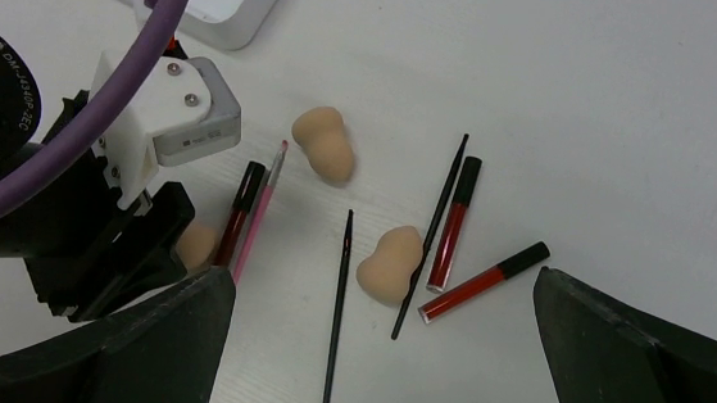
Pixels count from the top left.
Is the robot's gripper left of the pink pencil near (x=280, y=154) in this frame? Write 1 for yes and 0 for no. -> 0
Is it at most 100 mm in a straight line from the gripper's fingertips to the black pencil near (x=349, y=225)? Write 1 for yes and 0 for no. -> 0
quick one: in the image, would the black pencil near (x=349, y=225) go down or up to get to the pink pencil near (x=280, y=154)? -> up
